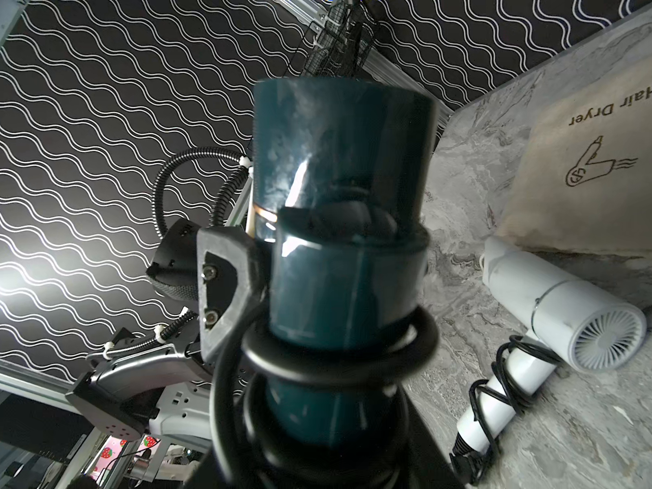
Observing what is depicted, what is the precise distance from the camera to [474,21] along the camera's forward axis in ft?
1.741

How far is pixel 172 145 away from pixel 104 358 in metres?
0.471

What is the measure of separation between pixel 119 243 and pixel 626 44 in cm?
96.2

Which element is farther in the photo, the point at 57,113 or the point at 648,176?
the point at 57,113

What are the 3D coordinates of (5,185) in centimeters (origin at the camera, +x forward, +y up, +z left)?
(57.8, 11.6, 66.8)

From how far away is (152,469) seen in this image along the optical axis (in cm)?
85.0

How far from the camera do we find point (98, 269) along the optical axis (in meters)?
0.630

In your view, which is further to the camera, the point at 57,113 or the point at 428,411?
the point at 57,113

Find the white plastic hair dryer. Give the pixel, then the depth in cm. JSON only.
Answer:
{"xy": [565, 313], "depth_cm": 23.5}

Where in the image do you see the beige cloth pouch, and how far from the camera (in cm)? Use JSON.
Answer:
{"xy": [612, 169], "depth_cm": 30.2}

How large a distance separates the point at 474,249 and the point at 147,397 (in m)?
0.541

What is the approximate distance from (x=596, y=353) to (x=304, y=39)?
805 millimetres

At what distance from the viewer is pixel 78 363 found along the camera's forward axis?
0.634m

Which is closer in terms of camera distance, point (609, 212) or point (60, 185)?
point (609, 212)

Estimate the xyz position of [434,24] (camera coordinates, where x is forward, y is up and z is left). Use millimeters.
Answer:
(581, 447, -237)

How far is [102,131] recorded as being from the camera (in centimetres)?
61.4

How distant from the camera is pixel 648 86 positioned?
0.990 ft

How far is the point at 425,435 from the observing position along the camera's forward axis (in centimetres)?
6.1

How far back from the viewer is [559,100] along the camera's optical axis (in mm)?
408
